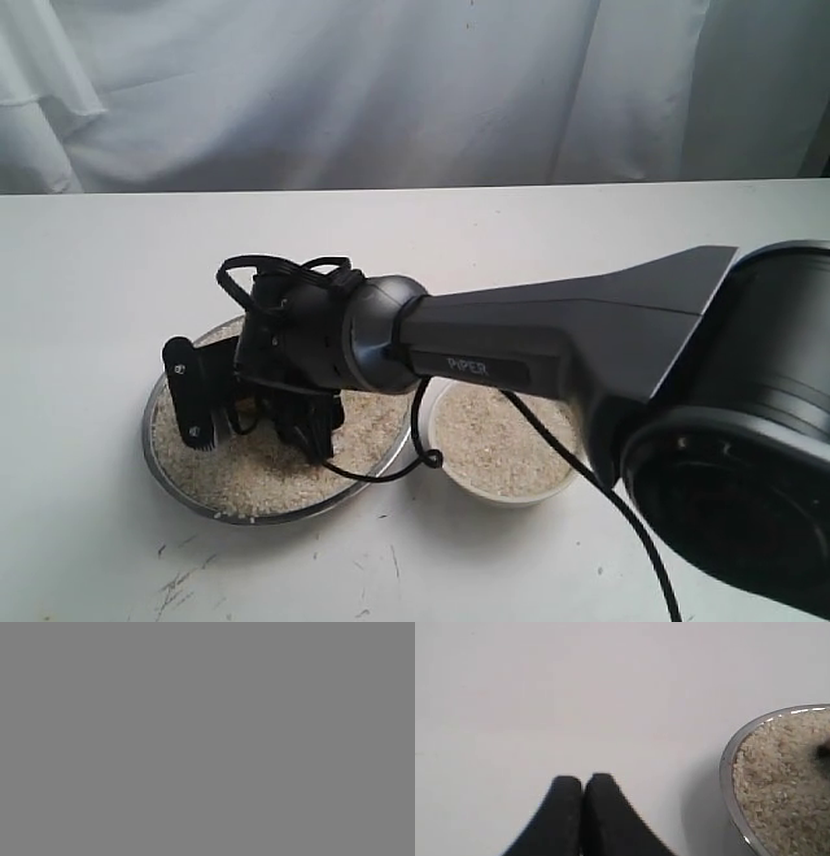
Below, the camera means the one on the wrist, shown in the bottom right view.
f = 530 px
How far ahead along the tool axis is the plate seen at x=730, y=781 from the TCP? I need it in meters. 0.206 m or so.
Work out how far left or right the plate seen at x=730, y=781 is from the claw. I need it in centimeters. That's 9.7 cm right.
